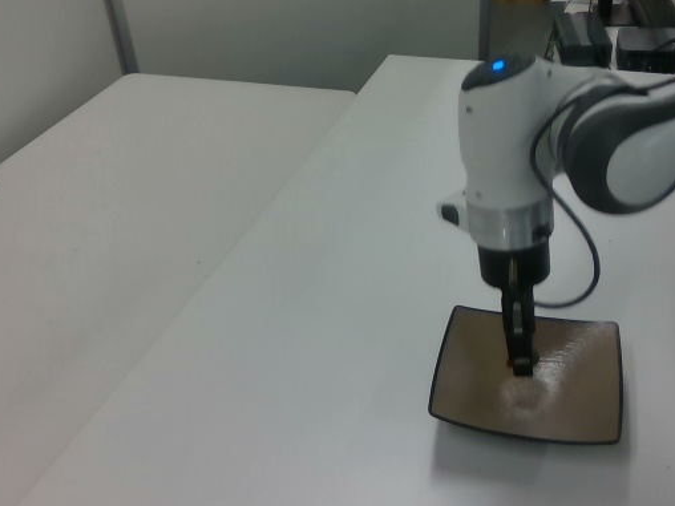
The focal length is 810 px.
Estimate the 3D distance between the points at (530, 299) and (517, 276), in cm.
4.7
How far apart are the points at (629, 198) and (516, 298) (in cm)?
19.0
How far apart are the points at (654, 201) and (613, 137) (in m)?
0.075
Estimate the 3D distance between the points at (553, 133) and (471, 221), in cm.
12.3
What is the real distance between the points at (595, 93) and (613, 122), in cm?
6.4
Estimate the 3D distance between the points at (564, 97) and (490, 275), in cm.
19.8
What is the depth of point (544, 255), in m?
0.841
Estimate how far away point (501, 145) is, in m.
0.759
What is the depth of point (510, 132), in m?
0.752
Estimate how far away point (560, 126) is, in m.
0.756
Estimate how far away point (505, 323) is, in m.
0.892
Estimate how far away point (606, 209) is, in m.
0.725
